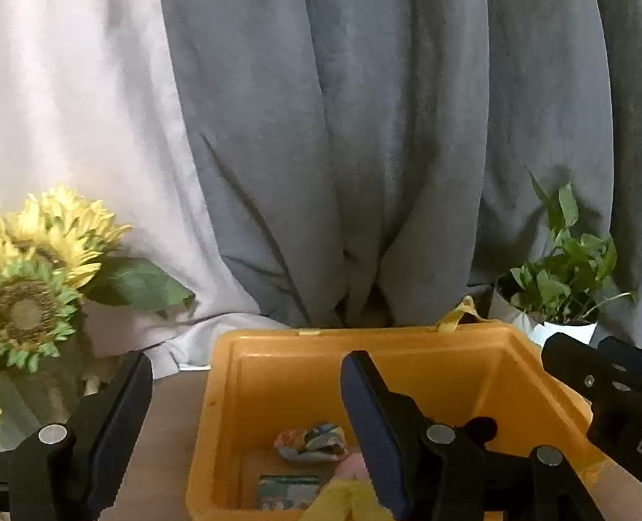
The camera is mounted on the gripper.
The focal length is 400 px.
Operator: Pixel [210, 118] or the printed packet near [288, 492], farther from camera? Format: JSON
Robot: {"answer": "pixel [210, 118]"}
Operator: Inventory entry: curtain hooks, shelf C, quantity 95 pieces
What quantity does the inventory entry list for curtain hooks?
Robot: 95 pieces
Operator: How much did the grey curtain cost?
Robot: I can't tell the curtain's price from a photo.
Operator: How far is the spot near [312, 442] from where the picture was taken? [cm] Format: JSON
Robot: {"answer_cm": 33.0}
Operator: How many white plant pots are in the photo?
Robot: One
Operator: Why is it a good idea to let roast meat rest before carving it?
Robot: Resting helps the meat keep more of its juices when it is cut.
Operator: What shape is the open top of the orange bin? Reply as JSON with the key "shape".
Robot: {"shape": "rectangular"}
